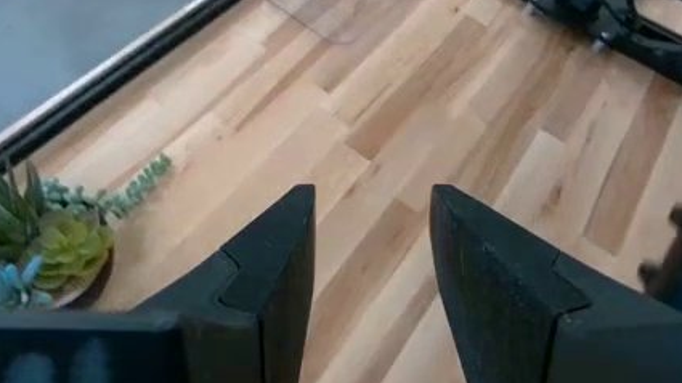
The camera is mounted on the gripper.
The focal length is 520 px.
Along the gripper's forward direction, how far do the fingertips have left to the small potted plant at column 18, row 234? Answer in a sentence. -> Counting only the direction the gripper points, the small potted plant at column 18, row 234 is ahead of the jaw tips by 9.5 inches.
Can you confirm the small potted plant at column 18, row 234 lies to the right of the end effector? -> No.
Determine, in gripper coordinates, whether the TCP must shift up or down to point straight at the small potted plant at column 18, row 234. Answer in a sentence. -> For pointing at the small potted plant at column 18, row 234, the required vertical shift in gripper coordinates is down.
